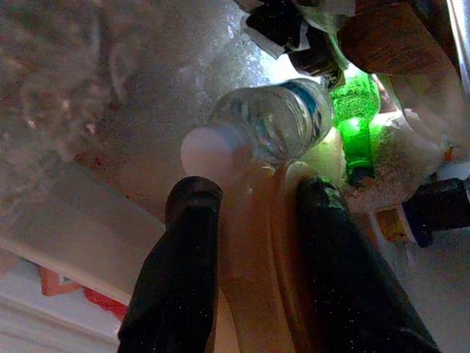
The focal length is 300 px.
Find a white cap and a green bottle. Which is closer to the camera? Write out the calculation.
White cap: at (216, 152), depth ≈ 13.0 cm
Green bottle: at (356, 99), depth ≈ 31.8 cm
Comparison: 13.0 < 31.8
Answer: white cap
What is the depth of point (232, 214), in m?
0.087
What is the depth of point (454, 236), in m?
0.398
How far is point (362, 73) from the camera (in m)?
0.325
